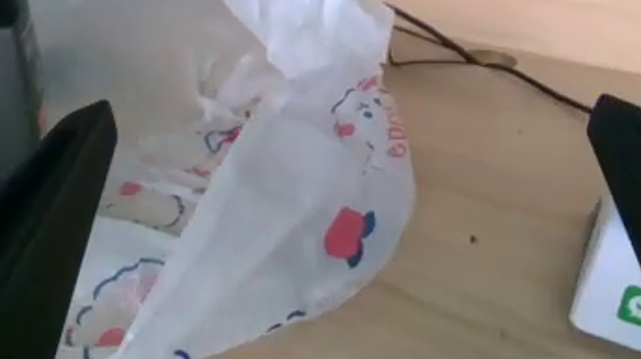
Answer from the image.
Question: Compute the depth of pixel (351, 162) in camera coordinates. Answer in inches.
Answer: Its depth is about 11 inches.

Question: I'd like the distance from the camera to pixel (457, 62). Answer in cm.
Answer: Depth: 54 centimetres.

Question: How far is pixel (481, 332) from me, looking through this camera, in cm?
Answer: Around 27 centimetres.

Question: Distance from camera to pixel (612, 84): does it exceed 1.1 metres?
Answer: Nope

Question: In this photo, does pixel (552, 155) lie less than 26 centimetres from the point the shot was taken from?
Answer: Nope

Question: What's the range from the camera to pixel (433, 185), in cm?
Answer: Looks like 37 centimetres.

